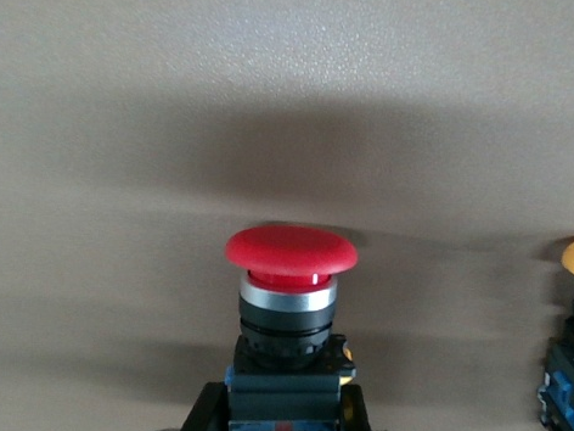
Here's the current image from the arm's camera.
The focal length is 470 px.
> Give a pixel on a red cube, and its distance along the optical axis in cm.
No red cube in view, so I can't say.
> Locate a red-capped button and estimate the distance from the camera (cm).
x=288, y=252, 14 cm
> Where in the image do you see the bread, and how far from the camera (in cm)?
I can't see the bread here.
